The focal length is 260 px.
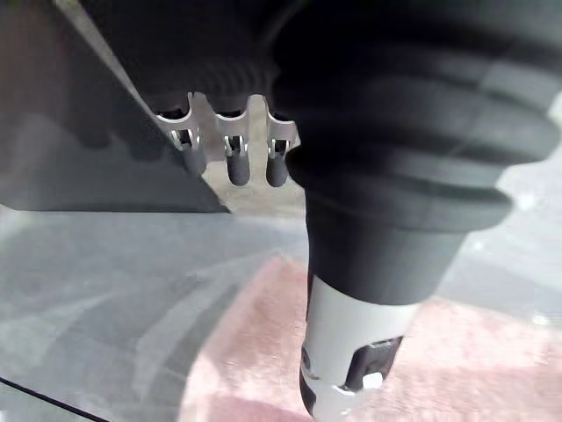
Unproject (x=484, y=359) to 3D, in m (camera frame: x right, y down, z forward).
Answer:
(0.126, 0.088, 0.168)

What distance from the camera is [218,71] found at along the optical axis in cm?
7.0

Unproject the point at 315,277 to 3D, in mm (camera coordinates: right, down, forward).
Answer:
(8, 15, 71)

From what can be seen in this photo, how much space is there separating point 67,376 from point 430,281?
1.150 ft

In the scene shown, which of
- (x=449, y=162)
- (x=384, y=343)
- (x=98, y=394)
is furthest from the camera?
(x=98, y=394)

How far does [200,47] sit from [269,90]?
0.019 meters

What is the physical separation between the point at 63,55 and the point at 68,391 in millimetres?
294

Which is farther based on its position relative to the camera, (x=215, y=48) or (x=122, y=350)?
(x=122, y=350)

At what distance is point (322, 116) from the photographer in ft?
0.178

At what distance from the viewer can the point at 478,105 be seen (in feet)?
0.151

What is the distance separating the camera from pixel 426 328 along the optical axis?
0.184 metres

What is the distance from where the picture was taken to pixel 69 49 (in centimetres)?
12.8

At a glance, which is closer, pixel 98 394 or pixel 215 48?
pixel 215 48

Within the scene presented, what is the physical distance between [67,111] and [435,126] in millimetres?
218

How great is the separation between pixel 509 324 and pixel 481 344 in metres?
0.023

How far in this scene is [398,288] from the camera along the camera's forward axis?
6.3cm

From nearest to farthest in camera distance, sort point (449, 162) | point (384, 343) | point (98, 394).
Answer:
point (449, 162) < point (384, 343) < point (98, 394)

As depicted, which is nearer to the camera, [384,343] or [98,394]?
[384,343]

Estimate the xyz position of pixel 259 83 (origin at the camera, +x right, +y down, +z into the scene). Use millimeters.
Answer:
(-7, -35, 68)

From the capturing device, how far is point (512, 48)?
0.041m

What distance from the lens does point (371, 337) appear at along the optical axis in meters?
0.070

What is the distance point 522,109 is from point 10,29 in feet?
0.659

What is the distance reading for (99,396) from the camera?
24.3 centimetres
